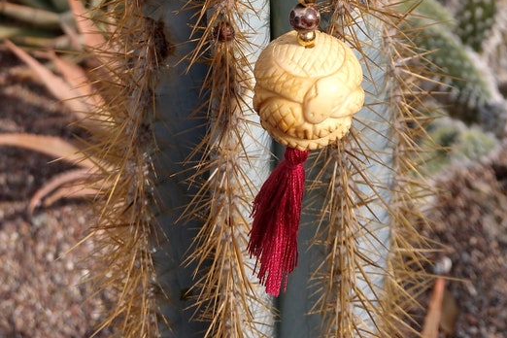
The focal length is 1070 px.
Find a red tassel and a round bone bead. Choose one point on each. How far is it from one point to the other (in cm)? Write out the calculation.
Red tassel: pixel (279, 221), depth ≈ 31.1 cm
Round bone bead: pixel (307, 90), depth ≈ 28.6 cm
Offset in the image plane ≈ 4.0 cm
Depth offset = 31.1 − 28.6 = 2.5 cm
Total distance = √(offset in the image plane² + depth offset²) = √(4.0² + 2.5²) = 4.7 cm
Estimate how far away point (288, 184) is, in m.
0.311
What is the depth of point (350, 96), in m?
0.291
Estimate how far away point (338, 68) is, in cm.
29.0
